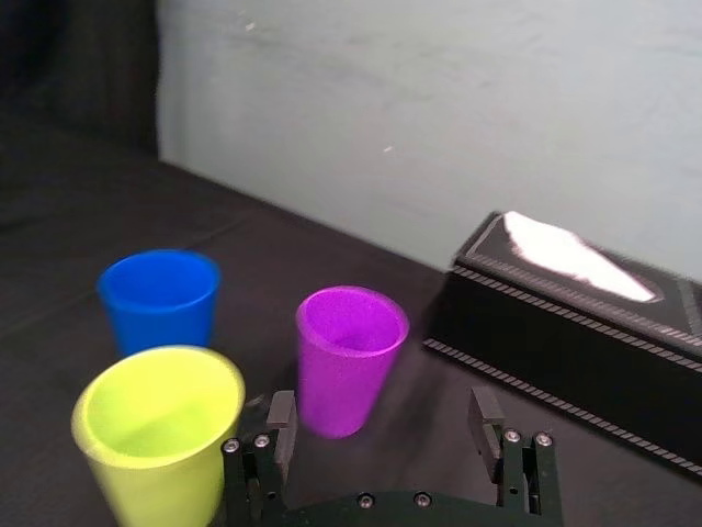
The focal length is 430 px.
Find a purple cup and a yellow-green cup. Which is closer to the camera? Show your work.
Purple cup: pixel (352, 328), depth: about 29.5 cm
Yellow-green cup: pixel (155, 417), depth: about 21.3 cm
Comparison: 21.3 < 29.5
Closer: yellow-green cup
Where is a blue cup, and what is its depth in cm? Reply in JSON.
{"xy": [157, 293], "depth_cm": 29.1}
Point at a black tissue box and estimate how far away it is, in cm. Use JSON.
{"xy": [610, 359], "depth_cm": 29.4}
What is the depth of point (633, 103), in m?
0.556
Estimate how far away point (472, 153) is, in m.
0.677
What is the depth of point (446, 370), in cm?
35.4
